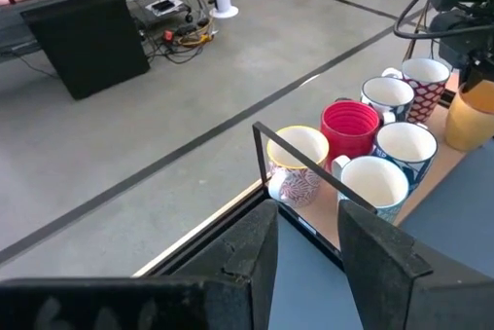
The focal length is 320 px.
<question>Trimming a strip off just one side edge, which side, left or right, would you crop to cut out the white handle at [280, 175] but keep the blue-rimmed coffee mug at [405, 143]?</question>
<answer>Left.</answer>
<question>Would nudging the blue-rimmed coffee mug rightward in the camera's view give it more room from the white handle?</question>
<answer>Yes.</answer>
